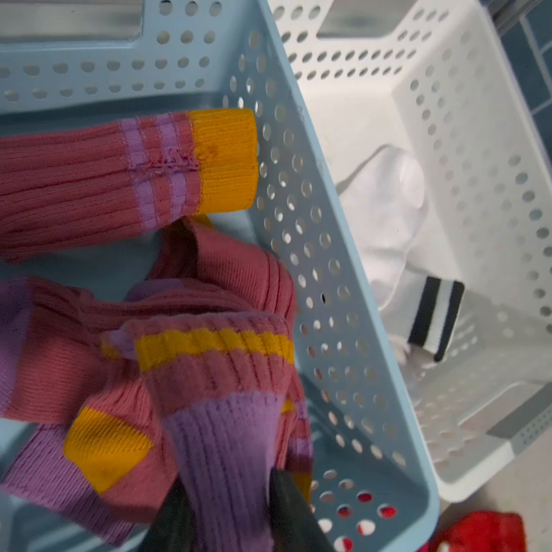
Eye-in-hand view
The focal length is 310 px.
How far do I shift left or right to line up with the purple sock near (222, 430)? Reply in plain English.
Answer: Around 0.3 centimeters to the left.
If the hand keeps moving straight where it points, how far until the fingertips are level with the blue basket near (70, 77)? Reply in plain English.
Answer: 14.3 centimeters along the approach axis.
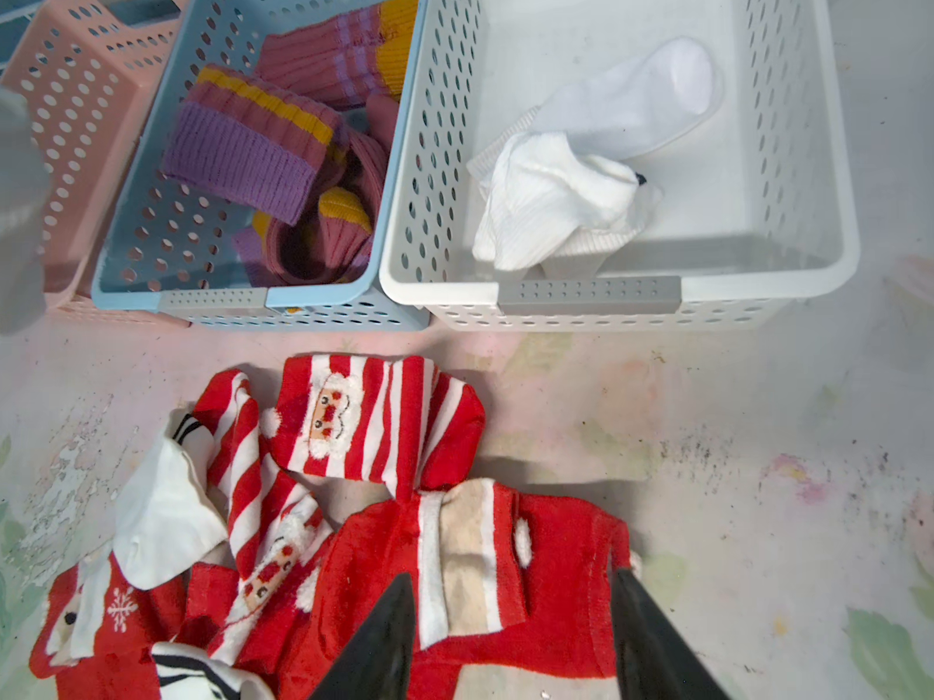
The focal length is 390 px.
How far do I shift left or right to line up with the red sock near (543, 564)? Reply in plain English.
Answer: Around 2.2 centimeters to the right.
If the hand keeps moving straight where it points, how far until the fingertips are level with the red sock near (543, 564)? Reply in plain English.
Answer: 8.9 centimeters along the approach axis.
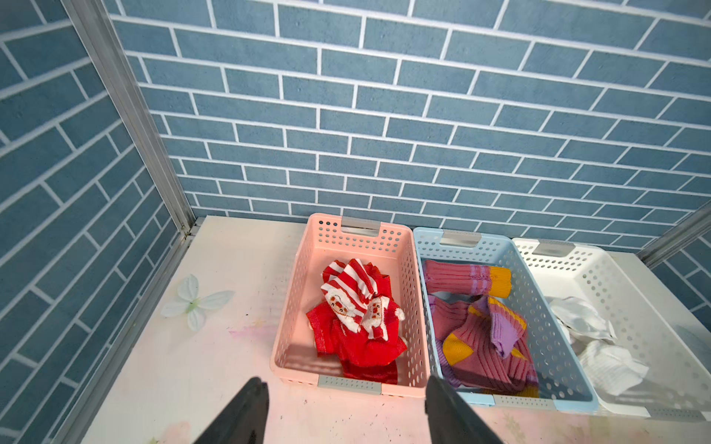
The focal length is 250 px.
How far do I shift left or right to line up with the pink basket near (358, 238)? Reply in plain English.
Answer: Around 2.2 centimeters to the right.
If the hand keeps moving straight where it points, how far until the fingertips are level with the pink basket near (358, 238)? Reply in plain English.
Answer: 41.2 centimeters along the approach axis.
